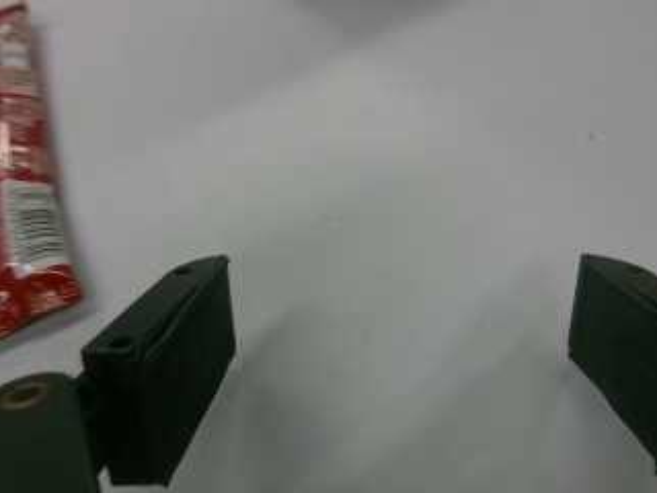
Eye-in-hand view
Point 356,208 or point 571,346, which one's closer? Use a full sentence.

Of the two, point 571,346 and point 356,208, the one nearest the camera is point 571,346.

Work out how far the sachet at 17,171 is from point 649,420. Use a full sentence.

The Euclidean distance from the sachet at 17,171 to point 649,420 measures 16.4 centimetres.

What's the as-the-crow-flies distance from point 551,311 to point 210,226? Use a full sentence.

Going straight from point 551,311 to point 210,226 covers 9.6 centimetres.

I want to know how far the sachet at 17,171 is from the camera. Use a full sentence.

The distance between the lens and the sachet at 17,171 is 13.6 centimetres.

9.8 centimetres — is point 419,136 closer than that to the camera? Yes or no?

no

